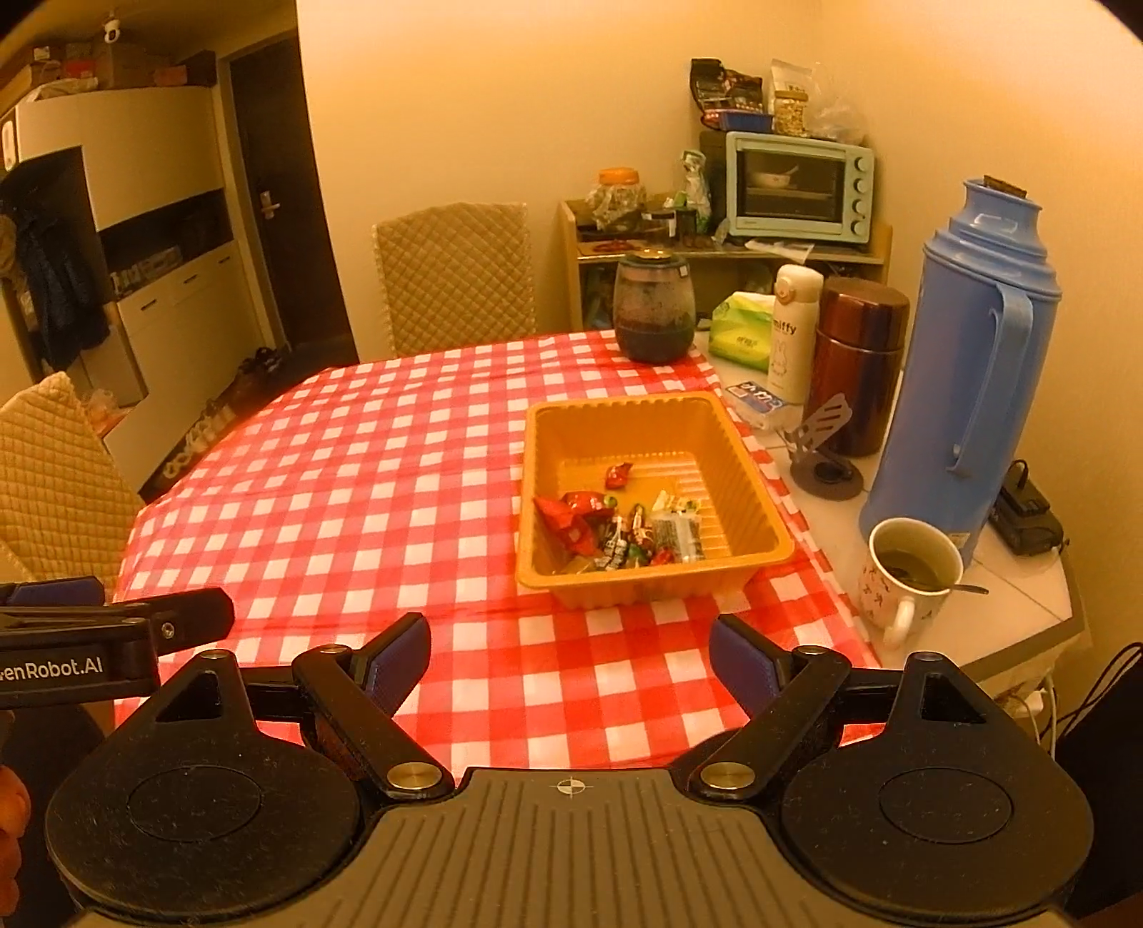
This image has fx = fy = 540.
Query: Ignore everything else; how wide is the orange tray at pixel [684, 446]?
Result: 21.3 cm.
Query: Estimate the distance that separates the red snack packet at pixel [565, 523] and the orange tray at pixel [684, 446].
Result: 23.3 cm.
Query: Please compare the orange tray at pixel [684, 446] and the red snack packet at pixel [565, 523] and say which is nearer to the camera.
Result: The red snack packet.
